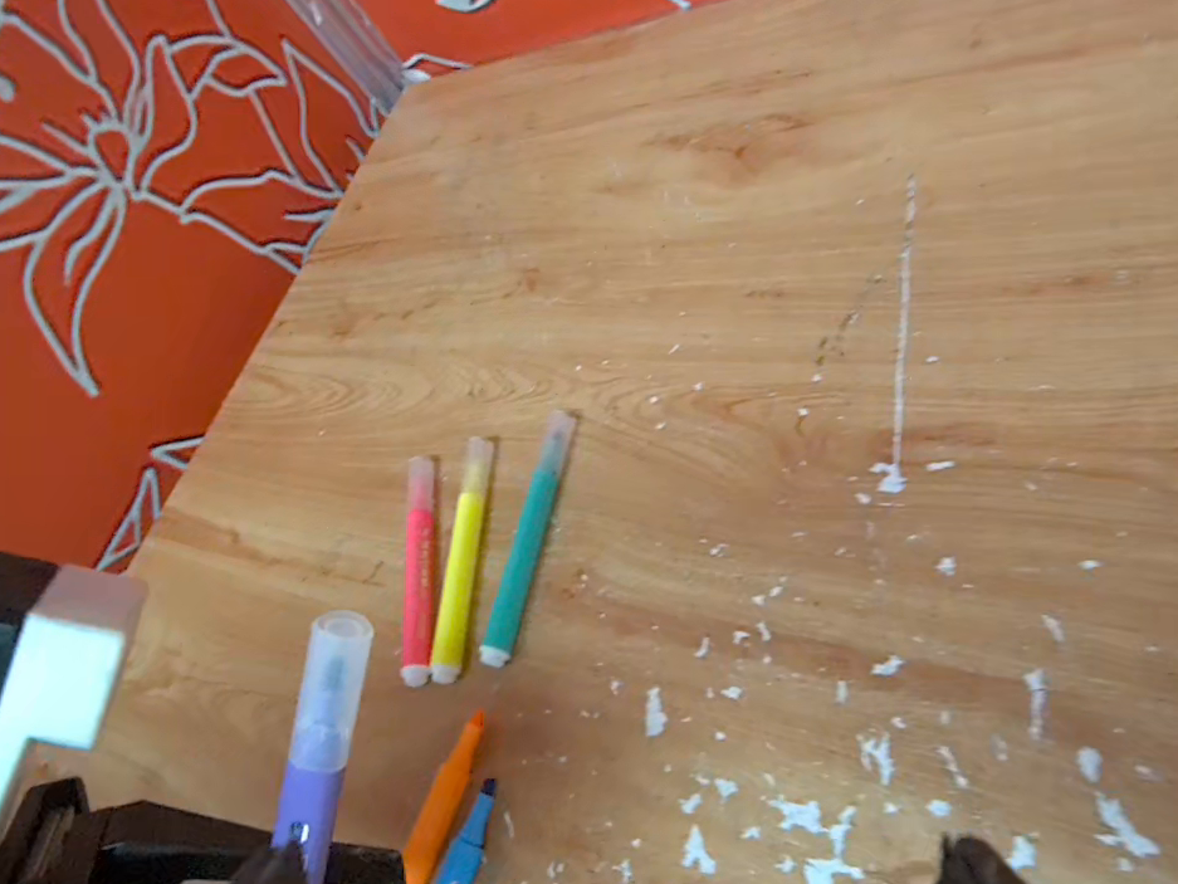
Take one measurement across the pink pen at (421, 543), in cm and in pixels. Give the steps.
Physical span ≈ 13.4 cm
Opposite edges: (417, 686), (424, 458)
Apparent span = sqrt((424 - 417)^2 + (686 - 458)^2) = 228 px
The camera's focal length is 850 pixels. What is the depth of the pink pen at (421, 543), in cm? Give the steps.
Distance from the camera = focal length * physical span / apparent span = 850 * 13.4 / 228 = 50.0 cm
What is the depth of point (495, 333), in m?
0.568
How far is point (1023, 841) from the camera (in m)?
0.280
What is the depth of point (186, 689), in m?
0.536
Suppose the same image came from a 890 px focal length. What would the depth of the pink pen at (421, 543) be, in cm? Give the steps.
Distance from the camera = focal length * physical span / apparent span = 890 * 13.4 / 228 = 52.3 cm
